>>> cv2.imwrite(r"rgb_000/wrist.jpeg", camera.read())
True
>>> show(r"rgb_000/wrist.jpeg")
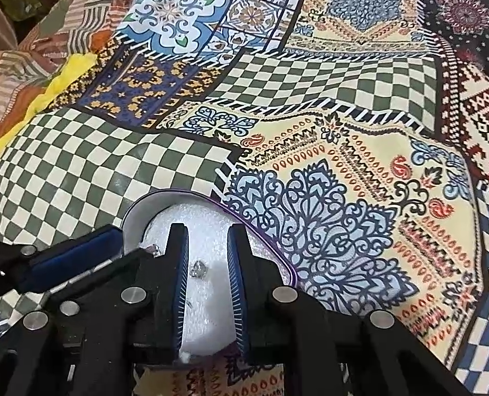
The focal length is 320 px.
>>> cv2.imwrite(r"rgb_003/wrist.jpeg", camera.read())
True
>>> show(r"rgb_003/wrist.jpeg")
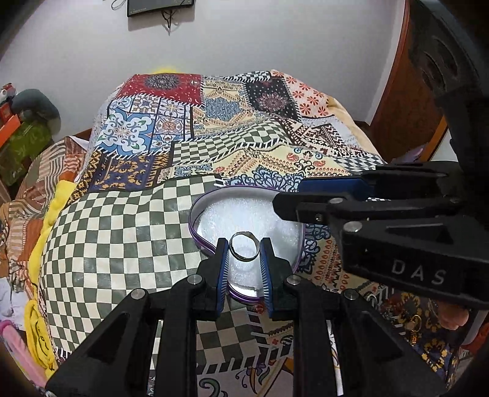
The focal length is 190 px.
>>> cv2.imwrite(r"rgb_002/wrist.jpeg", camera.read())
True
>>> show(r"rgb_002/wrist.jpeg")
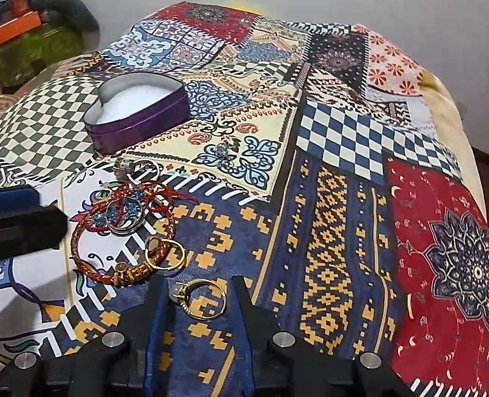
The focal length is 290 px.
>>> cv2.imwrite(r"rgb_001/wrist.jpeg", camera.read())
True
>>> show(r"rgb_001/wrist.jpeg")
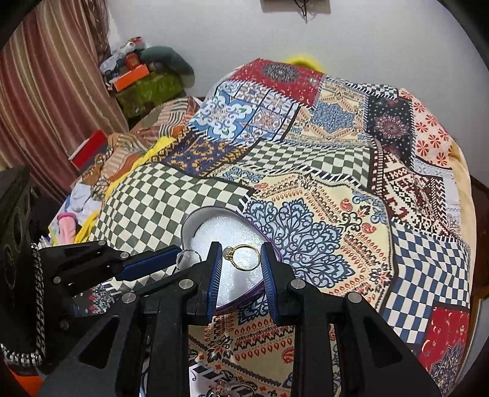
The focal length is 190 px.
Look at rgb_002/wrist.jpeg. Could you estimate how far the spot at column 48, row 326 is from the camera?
8.6 cm.
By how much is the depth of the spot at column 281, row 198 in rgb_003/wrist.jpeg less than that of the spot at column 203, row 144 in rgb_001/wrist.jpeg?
22.6 cm.
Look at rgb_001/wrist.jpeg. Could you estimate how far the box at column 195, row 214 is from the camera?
18.6 cm.
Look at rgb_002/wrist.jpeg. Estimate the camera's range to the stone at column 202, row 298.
11.8 cm.
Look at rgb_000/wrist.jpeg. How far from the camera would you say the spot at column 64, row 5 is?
76.4 cm.
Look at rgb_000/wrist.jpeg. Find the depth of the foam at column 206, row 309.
15.7 cm.
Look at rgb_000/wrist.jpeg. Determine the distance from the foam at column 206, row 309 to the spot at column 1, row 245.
10.8 cm.
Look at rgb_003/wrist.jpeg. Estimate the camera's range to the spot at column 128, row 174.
22.6 cm.
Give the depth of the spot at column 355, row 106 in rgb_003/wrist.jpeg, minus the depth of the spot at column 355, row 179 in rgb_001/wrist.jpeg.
137.9 cm.
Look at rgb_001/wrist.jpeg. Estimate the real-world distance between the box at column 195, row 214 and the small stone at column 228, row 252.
5.3 cm.
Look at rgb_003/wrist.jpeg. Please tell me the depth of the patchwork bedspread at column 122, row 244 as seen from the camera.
14.6 cm.
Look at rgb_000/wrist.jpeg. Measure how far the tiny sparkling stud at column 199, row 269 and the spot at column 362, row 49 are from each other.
28.3 cm.
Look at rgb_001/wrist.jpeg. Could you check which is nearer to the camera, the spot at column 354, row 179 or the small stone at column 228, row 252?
The small stone at column 228, row 252.
